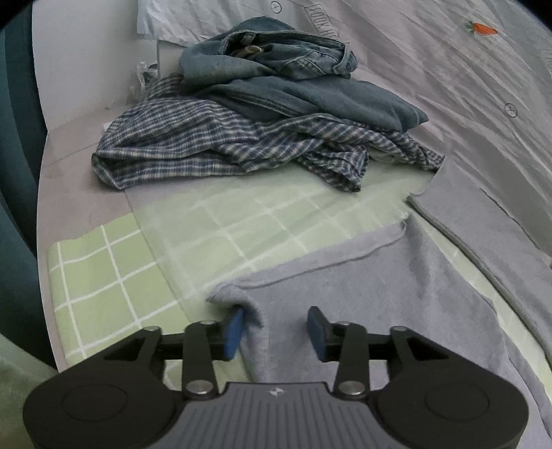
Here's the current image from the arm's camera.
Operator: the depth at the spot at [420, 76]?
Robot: approx. 36.2 cm
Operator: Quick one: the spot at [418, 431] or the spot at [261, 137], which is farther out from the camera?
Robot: the spot at [261, 137]
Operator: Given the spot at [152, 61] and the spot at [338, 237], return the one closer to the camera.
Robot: the spot at [338, 237]
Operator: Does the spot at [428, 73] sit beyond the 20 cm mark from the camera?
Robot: yes
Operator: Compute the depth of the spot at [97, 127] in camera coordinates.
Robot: approx. 29.9 cm
